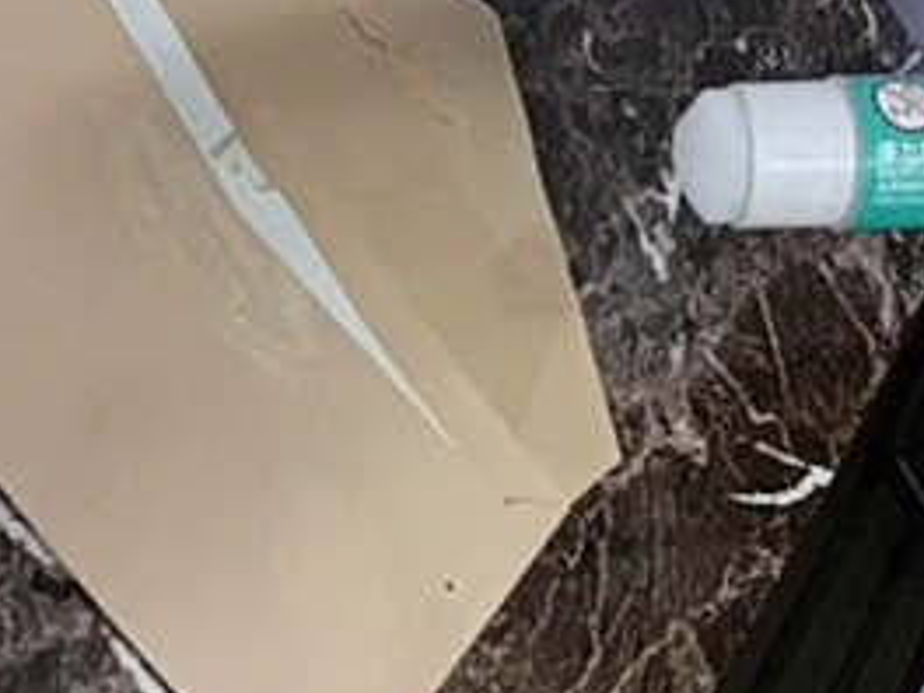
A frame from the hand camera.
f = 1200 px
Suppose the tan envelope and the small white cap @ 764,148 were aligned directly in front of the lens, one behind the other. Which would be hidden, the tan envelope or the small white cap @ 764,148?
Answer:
the tan envelope
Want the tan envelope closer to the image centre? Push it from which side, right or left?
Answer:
left
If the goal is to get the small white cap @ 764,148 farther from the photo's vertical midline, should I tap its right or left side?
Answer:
left
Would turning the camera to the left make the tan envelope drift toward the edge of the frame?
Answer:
no
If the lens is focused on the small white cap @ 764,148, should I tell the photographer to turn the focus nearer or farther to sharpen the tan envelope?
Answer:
farther
